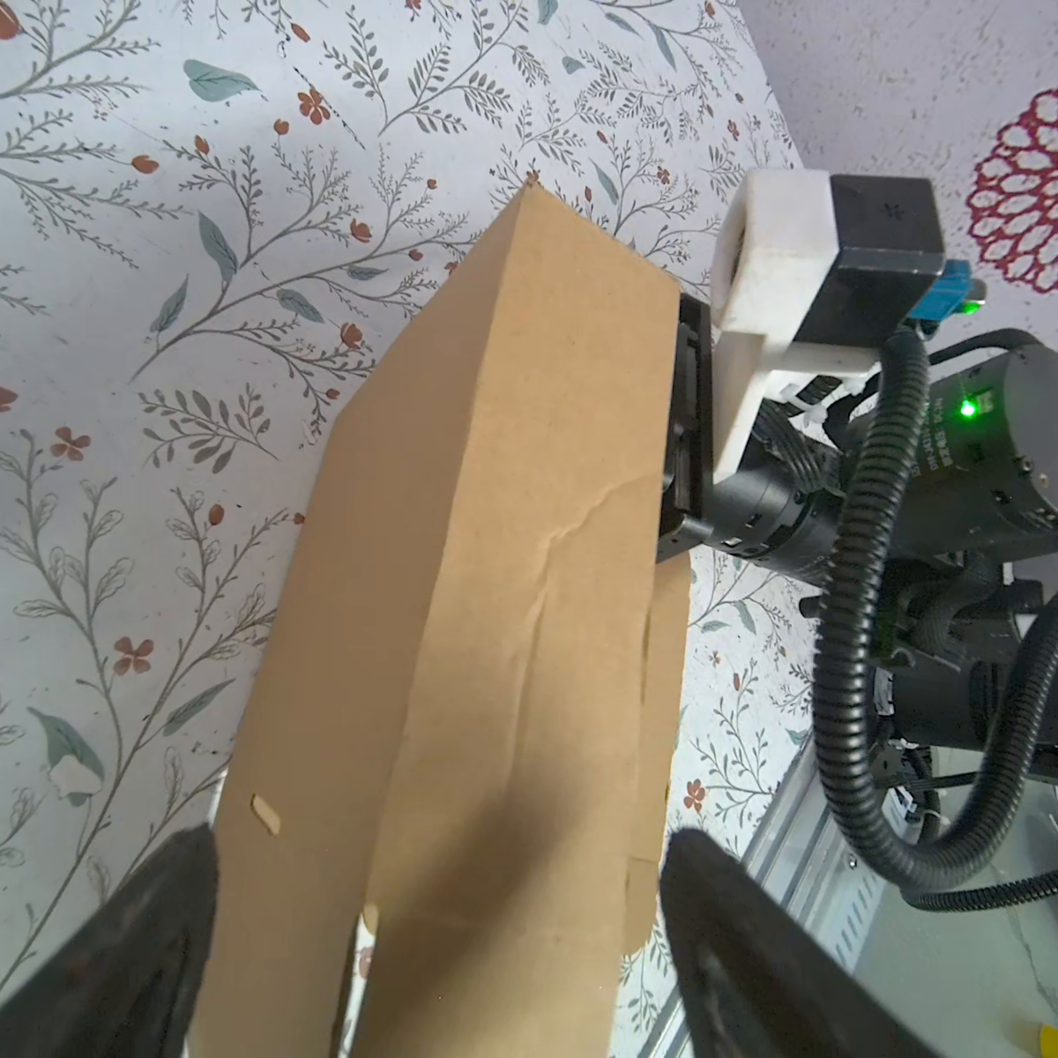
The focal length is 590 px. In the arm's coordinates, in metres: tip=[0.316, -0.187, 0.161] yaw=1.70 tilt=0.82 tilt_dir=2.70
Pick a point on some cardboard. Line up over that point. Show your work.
Cardboard: at (444, 751)
Going straight down, the gripper lands at: (418, 841)
Offset right in the picture ≈ 0.005 m
Offset up in the picture ≈ 0.014 m
Picture right, in the arm's axes = (cos(yaw), sin(yaw)) = (cos(1.70), sin(1.70)) = (-0.129, 0.992)
Picture up, in the arm's axes = (-sin(yaw), cos(yaw)) = (-0.992, -0.129)
Move = offset right * picture right + offset up * picture up = 0.005 * (-0.129, 0.992) + 0.014 * (-0.992, -0.129) = (-0.015, 0.003) m
Goal = tip + move = (0.316, -0.187) + (-0.015, 0.003) = (0.301, -0.184) m
Distance to move = sqrt((-0.015)^2 + 0.003^2) = 0.015 m
Lined up before the move (within 0.02 m)? 0.015 < 0.02, so yes
